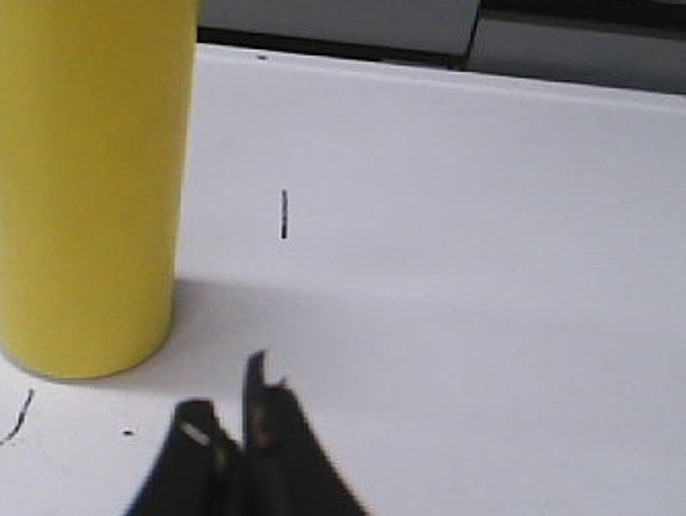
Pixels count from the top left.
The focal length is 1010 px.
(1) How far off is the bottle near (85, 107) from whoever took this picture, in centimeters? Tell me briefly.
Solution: The camera sees the bottle near (85, 107) at a depth of 27.1 cm.
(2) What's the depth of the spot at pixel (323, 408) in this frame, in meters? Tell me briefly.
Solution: From where the picture was taken, the spot at pixel (323, 408) is about 0.346 m away.
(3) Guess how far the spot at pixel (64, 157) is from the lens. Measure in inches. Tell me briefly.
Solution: The range from the camera to the spot at pixel (64, 157) is 11.0 in.
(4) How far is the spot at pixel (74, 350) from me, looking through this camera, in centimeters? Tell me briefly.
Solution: From the lens, the spot at pixel (74, 350) is about 32.3 cm away.
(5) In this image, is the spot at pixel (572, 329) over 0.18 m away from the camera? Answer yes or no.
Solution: Yes.
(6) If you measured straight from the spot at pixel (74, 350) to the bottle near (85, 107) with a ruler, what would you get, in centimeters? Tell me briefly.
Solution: The estimated distance from the bottle near (85, 107) to the spot at pixel (74, 350) is 9.0 cm.
